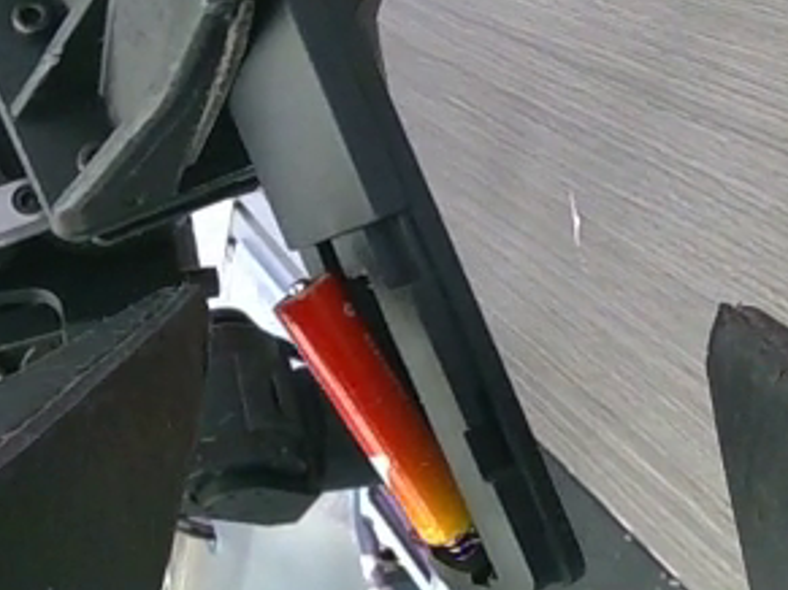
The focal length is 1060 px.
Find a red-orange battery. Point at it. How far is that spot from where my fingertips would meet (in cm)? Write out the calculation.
Where the fingertips would meet: at (455, 319), depth ~ 14.9 cm
Red-orange battery: at (337, 342), depth ~ 15.0 cm
Ahead = object depth - fingertip depth = 15.0 - 14.9 = 0.1 cm
Right of the fingertips ~ -1.7 cm
Down from the fingertips ~ 0.3 cm
Total distance = sqrt(ahead**2 + right**2 + down**2) = sqrt(0.1**2 + (-1.7)**2 + 0.3**2) = 1.7 cm
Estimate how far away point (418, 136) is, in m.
0.565
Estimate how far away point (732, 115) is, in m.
0.372
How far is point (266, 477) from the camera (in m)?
0.456
